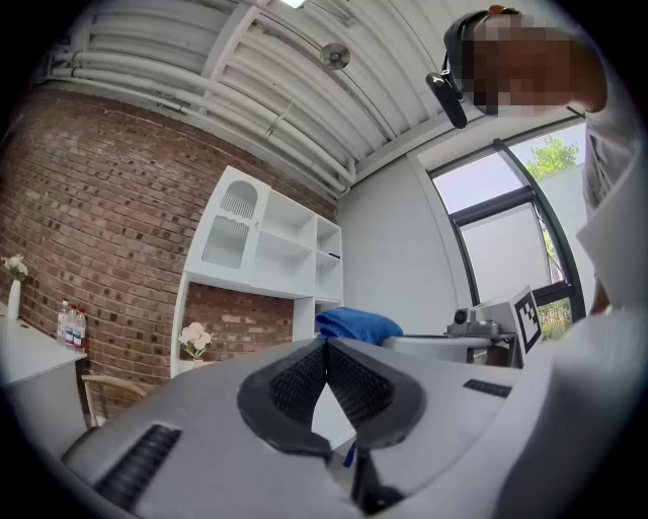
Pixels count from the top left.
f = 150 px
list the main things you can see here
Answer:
a gripper, a brick wall, white shelves, flowers, bottles, a chair, a blue cloth, a window and a person.
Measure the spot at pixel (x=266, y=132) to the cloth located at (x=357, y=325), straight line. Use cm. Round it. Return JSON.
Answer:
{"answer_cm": 161}
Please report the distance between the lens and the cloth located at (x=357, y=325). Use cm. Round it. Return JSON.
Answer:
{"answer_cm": 12}
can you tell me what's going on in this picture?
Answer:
it's a fisheye view from behind a dark gripper in a room with a brick wall, white shelving and a big window, with a person whose face is blurred out at the upper right.
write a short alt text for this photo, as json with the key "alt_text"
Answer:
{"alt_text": "fisheye view of a gripper in a room with a brick wall, white shelves and a large window"}
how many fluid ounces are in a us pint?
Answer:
there are 16 us fluid ounces in a us pint.
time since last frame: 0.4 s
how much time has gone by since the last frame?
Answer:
0.4 s
